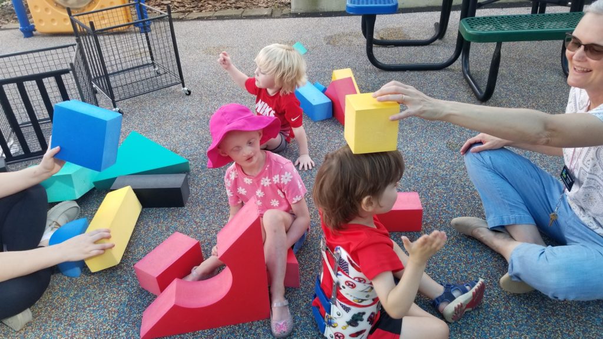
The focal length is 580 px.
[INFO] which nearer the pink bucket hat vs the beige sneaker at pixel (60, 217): pink bucket hat
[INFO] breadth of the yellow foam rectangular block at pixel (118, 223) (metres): 0.14
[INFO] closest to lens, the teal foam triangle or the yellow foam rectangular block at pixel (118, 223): yellow foam rectangular block
